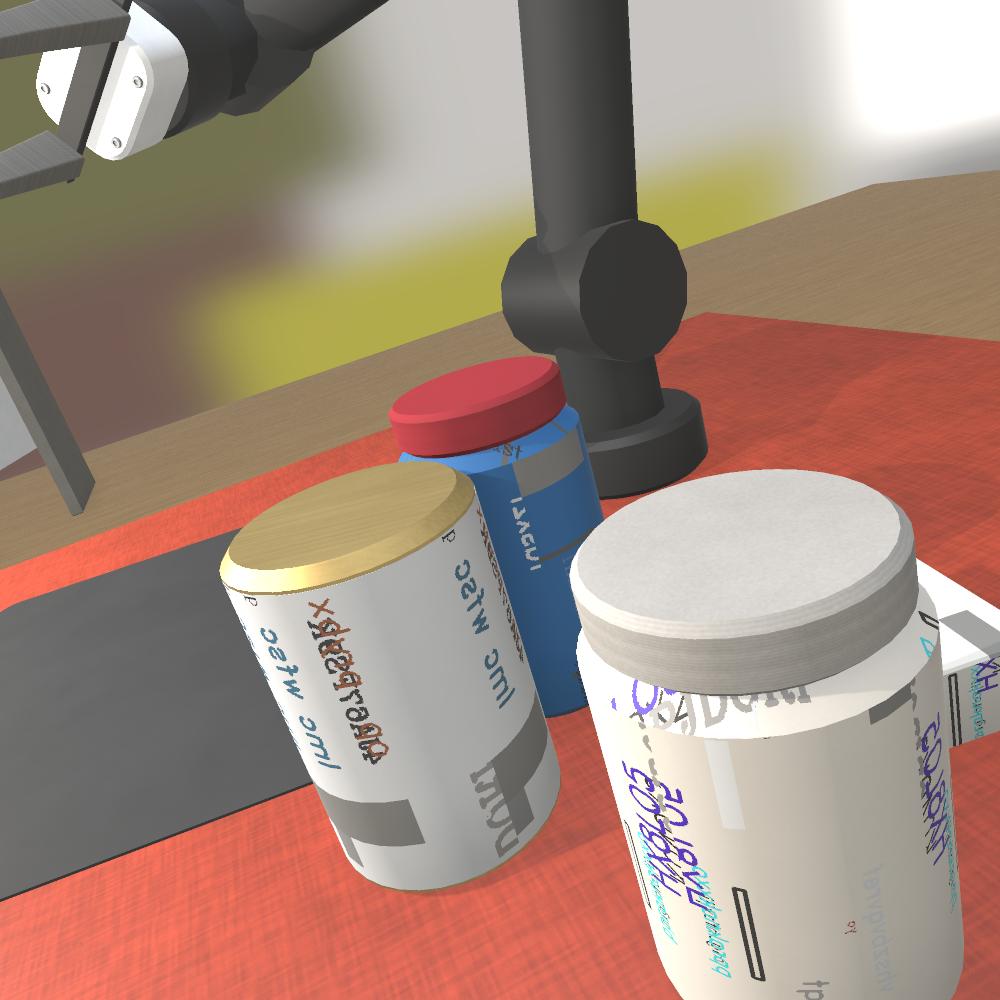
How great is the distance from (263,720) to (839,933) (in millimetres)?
255

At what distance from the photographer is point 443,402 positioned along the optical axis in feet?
0.86

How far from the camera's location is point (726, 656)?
0.431 ft

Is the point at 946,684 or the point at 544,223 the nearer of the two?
the point at 946,684

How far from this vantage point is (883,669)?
0.447 ft

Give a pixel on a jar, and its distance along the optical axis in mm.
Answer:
[776,736], 133 mm

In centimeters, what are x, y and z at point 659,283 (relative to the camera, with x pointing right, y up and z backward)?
(8.4, 11.4, -42.8)

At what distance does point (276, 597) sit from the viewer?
7.85 inches

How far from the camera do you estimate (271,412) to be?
4.09 metres

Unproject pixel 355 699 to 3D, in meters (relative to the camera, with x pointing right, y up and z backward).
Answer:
(-0.037, -0.051, -0.208)

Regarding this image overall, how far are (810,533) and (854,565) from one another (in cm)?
1.4

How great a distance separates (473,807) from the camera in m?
0.23

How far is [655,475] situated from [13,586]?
0.48 m

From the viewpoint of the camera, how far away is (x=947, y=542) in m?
0.33

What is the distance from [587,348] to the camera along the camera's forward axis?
1.405 feet

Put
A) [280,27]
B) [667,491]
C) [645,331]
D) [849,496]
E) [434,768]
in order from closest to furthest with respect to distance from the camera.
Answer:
1. [849,496]
2. [667,491]
3. [434,768]
4. [645,331]
5. [280,27]
